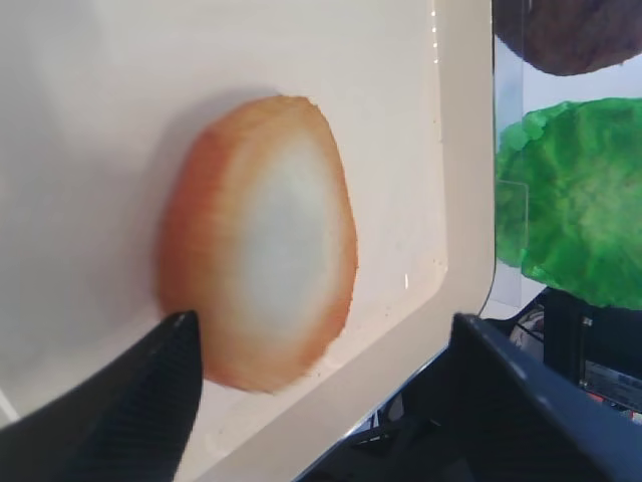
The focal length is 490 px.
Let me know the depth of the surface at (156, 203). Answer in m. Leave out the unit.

0.156

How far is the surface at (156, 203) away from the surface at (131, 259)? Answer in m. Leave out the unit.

0.019

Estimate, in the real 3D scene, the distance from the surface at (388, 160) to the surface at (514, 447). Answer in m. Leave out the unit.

0.155

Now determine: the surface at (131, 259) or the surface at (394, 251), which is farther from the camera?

surface at (394, 251)

